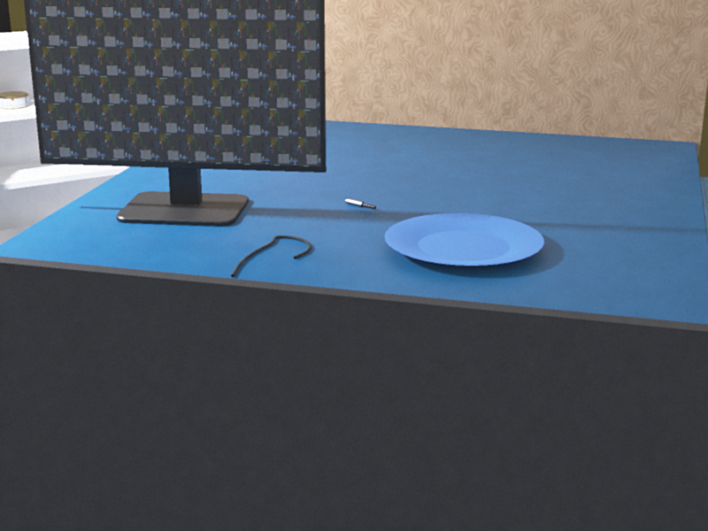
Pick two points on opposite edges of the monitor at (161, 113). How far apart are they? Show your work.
Real span ≈ 53.3 cm
Endpoints: (35, 113), (325, 113)
Apparent span = 325 − 35 = 290 px
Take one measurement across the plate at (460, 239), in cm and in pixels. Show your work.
Real span ≈ 26.6 cm
Endpoints: (385, 239), (543, 239)
Apparent span = 543 − 385 = 158 px
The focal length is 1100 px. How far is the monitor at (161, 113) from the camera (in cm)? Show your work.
Depth = focal length × real span ÷ apparent span = 1100 × 53.3 ÷ 290 = 202.2 cm
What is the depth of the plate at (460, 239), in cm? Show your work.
Depth = focal length × real span ÷ apparent span = 1100 × 26.6 ÷ 158 = 185.2 cm
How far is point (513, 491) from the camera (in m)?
1.28
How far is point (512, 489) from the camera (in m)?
1.28
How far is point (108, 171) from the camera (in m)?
3.12
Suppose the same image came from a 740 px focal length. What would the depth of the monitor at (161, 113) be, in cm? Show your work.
Depth = focal length × real span ÷ apparent span = 740 × 53.3 ÷ 290 = 136.0 cm
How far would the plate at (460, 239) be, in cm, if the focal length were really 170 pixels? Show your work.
Depth = focal length × real span ÷ apparent span = 170 × 26.6 ÷ 158 = 28.6 cm
